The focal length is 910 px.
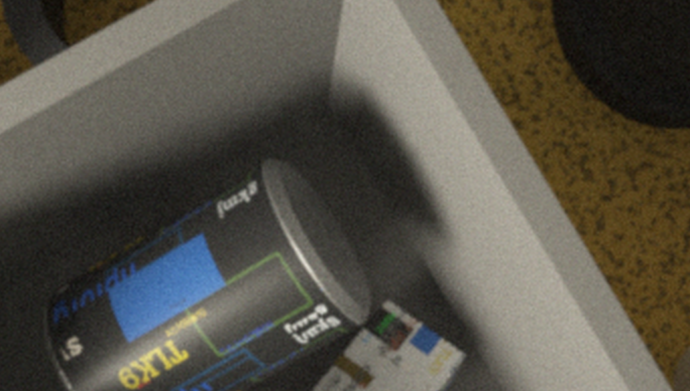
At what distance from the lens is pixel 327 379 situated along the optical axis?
16.67 inches

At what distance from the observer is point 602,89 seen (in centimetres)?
49.1

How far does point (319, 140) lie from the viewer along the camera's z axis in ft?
1.622

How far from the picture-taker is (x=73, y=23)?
499mm

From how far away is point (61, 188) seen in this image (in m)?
0.357

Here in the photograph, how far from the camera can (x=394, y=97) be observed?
34.7cm

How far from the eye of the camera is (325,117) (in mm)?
496

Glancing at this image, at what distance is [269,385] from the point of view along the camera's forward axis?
475 millimetres

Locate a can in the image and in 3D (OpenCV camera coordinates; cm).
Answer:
[204, 305], at (-5.0, 4.0, 32.9)
